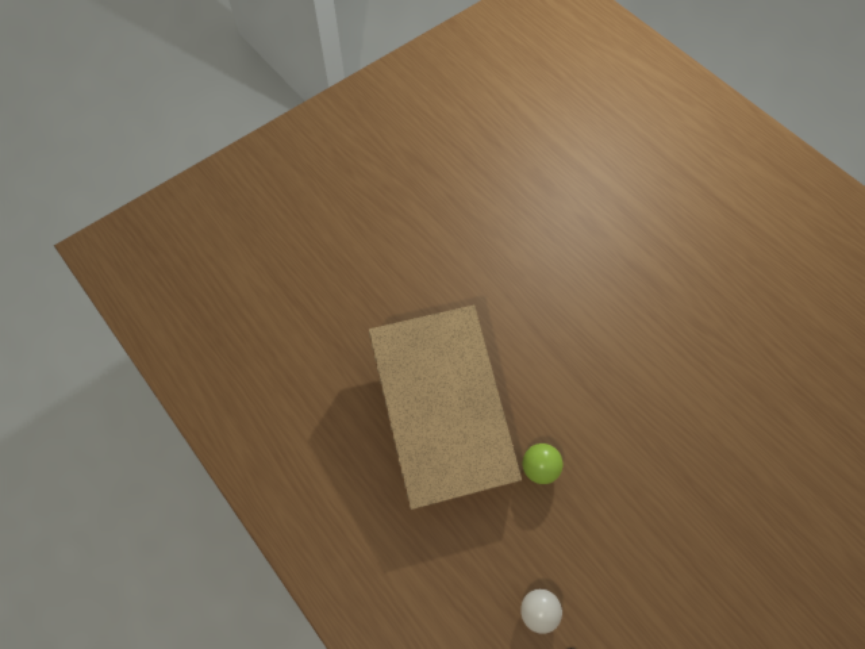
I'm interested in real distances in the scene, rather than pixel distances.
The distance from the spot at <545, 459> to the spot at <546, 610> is 0.145 meters.
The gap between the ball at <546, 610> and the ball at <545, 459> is 0.104 meters.
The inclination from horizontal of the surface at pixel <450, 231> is 0 deg.
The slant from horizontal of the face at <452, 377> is 13 deg.
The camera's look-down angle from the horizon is 65 deg.
